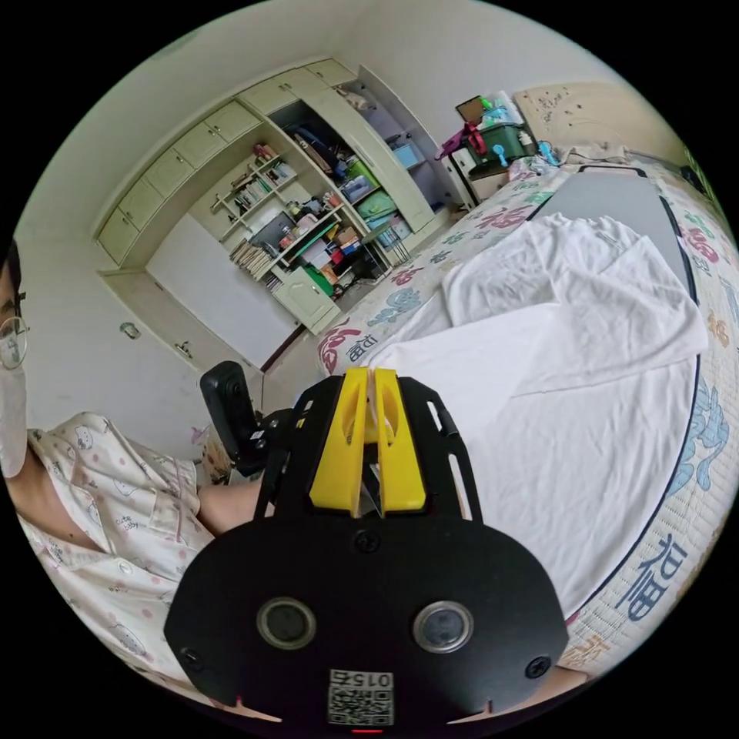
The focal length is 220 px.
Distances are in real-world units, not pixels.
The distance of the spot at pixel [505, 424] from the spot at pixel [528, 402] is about 0.039 m.
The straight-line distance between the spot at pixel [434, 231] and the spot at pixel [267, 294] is 2.325 m.
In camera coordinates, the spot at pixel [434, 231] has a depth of 2.361 m.
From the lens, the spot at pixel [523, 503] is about 0.161 m away.
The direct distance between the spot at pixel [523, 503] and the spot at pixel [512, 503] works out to 0.012 m.
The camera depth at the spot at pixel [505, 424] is 0.226 m.
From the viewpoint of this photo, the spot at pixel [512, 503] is 0.168 m away.
